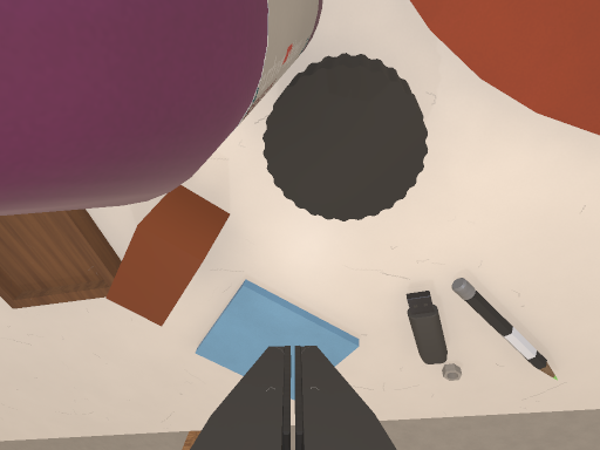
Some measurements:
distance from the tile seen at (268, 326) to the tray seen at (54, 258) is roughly 136 mm
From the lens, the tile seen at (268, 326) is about 221 mm away.
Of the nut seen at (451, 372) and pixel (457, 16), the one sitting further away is the nut seen at (451, 372).
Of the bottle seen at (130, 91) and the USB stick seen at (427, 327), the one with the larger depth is the USB stick.
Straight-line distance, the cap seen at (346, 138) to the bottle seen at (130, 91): 102 mm.
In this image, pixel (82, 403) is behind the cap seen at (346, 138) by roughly 196 mm.
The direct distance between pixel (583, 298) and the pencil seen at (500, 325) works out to 41 mm.
